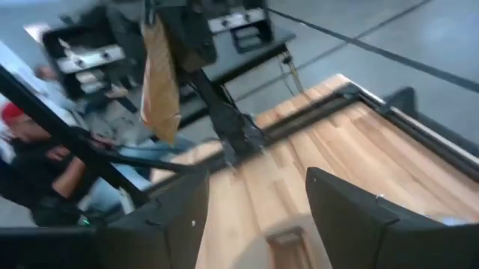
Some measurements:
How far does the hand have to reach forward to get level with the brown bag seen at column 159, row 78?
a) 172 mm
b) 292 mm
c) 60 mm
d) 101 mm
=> c)
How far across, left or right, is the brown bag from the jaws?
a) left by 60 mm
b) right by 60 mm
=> a)
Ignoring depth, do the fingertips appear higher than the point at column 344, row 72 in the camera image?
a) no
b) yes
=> a)
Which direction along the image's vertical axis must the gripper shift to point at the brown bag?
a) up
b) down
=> a)
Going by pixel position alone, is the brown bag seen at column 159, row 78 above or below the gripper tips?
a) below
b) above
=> b)
